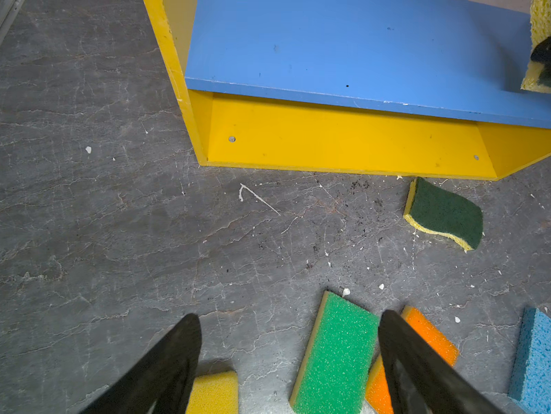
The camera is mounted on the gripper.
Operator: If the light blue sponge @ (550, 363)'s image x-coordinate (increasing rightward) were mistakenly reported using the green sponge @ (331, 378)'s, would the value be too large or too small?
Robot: too small
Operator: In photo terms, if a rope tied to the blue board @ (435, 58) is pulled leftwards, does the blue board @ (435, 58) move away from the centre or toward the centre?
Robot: toward the centre
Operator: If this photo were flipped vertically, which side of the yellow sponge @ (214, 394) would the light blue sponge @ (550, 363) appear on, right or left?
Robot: right
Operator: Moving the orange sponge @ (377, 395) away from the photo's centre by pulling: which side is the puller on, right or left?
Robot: right
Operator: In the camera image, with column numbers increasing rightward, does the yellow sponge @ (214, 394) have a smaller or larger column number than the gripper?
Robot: smaller
